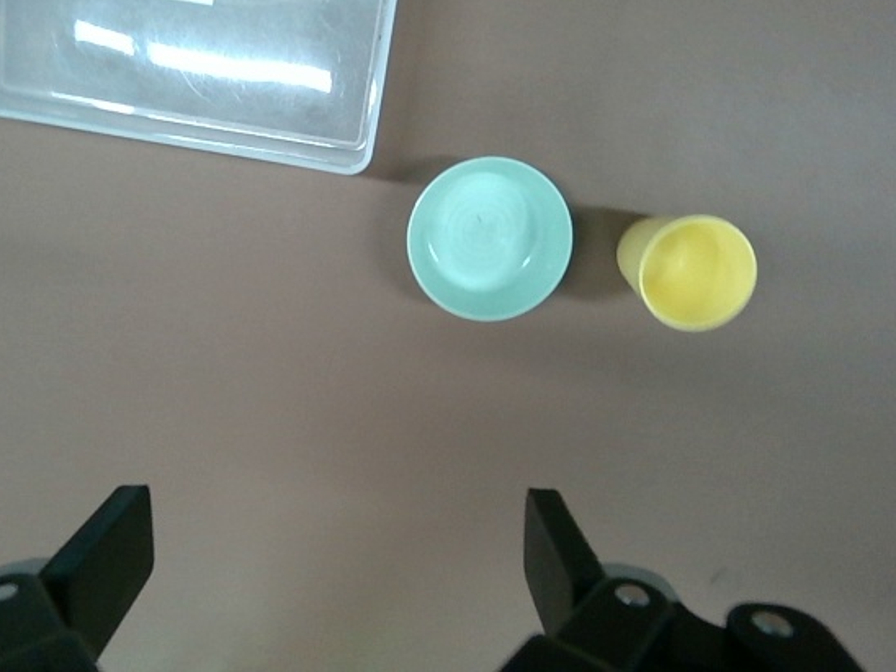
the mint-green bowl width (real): 0.123 m
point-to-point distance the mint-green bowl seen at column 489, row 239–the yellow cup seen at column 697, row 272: 0.154 m
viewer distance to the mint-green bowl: 0.504 m
